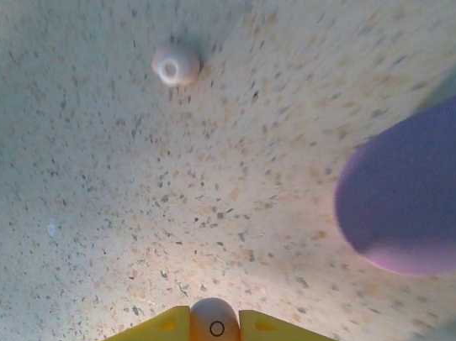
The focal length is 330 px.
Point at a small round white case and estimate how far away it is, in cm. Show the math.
Location: (175, 65)
Edge pixels: (151, 65), (199, 65)
Size in pixels = 199 - 151 = 48 px
Physical size ≈ 1.9 cm
Depth = focal length · physical size / size in pixels = 330 · 1.9 / 48 = 13.1 cm
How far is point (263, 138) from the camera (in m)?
0.128
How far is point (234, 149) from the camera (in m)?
0.134
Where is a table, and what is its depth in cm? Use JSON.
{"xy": [68, 210], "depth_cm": 18.2}
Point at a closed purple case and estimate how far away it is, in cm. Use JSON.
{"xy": [413, 201], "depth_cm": 8.3}
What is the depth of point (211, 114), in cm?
13.8
